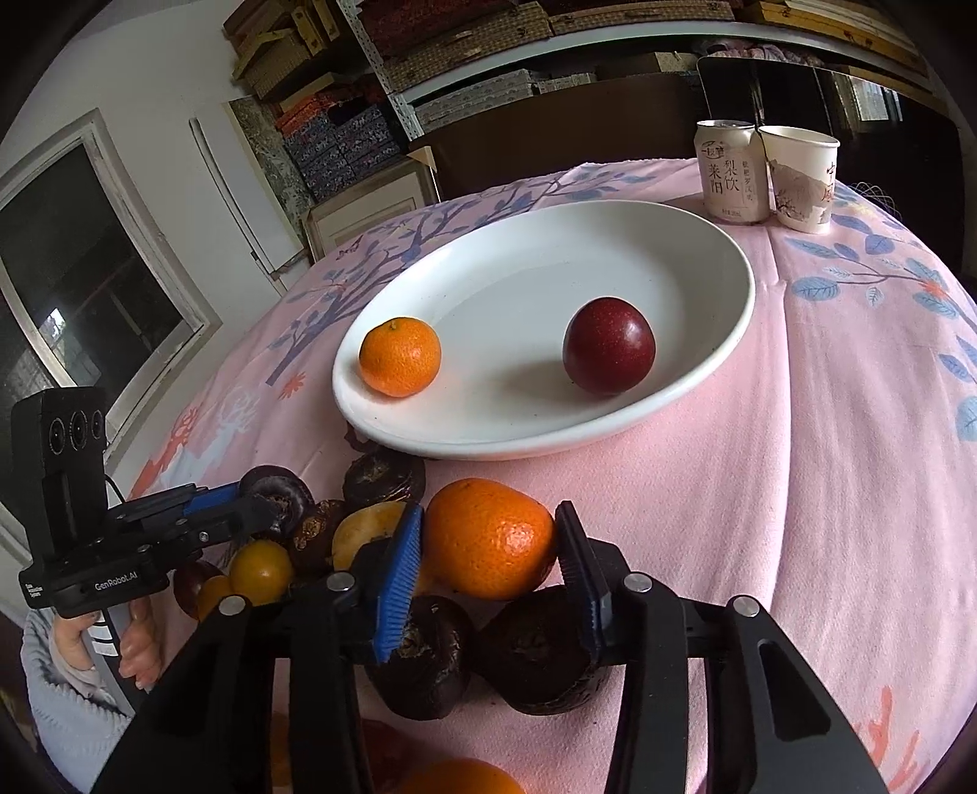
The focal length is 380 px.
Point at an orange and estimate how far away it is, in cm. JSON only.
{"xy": [402, 351], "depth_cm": 19.2}
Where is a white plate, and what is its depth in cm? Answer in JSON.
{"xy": [500, 293], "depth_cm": 26.6}
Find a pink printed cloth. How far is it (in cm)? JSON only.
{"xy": [812, 480], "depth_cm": 10.3}
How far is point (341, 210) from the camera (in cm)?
119.8
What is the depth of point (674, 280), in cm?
20.4
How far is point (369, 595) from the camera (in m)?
0.075
